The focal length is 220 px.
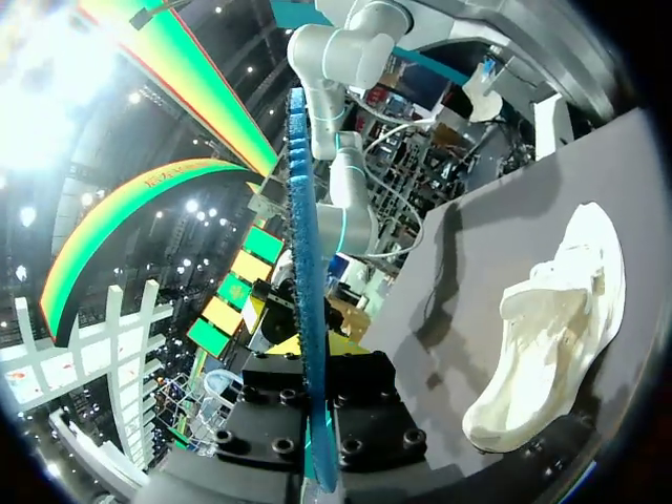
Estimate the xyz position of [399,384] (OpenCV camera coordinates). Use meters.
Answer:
(0.173, 0.325, 0.451)

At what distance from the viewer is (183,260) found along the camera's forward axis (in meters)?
5.495

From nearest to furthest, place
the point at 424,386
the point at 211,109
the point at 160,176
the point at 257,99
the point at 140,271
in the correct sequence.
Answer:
1. the point at 424,386
2. the point at 211,109
3. the point at 160,176
4. the point at 140,271
5. the point at 257,99

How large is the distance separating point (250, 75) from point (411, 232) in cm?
525.2

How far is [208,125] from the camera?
3.493 meters

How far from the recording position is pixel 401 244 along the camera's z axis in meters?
2.445

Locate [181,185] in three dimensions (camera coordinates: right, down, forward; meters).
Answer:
(-3.462, -1.551, 4.228)

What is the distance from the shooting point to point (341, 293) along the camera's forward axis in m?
4.481

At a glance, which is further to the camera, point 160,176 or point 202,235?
point 202,235

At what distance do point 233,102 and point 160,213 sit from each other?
9.842ft

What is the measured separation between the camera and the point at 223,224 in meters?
6.336

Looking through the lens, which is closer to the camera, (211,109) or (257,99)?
(211,109)

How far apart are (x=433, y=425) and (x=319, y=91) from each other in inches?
26.73

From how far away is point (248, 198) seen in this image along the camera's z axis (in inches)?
265.38

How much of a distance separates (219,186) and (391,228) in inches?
196.29

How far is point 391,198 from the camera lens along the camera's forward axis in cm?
242.7

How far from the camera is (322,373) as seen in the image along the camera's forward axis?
0.068 m
